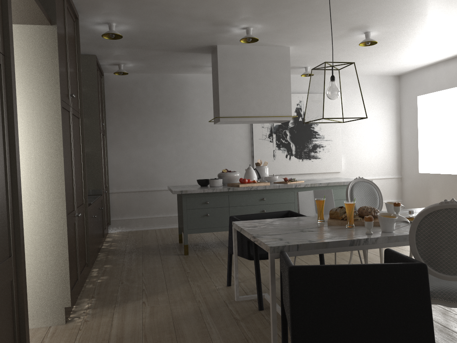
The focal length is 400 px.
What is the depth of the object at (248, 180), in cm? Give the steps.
Edge pixels: (239, 180), (256, 182)
True size ≈ 20.3 cm
Size in the image = √((256 − 239)² + (182 − 180)²) = 17 px
Distance = focal length × true size / size in the image = 400 × 20.3 / 17 = 477.6 cm
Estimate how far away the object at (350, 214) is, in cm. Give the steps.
Edge pixels: (349, 201), (351, 227)
True size ≈ 16.6 cm
Size in the image = √((351 − 349)² + (227 − 201)²) = 26 px
Distance = focal length × true size / size in the image = 400 × 16.6 / 26 = 255.4 cm
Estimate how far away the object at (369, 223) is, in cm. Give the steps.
Edge pixels: (368, 215), (369, 234)
True size ≈ 10.9 cm
Size in the image = √((369 − 368)² + (234 − 215)²) = 19 px
Distance = focal length × true size / size in the image = 400 × 10.9 / 19 = 229.5 cm
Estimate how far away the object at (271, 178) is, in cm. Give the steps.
Edge pixels: (264, 179), (278, 175)
True size ≈ 17.7 cm
Size in the image = √((278 − 264)² + (179 − 175)²) = 15 px
Distance = focal length × true size / size in the image = 400 × 17.7 / 15 = 472.0 cm
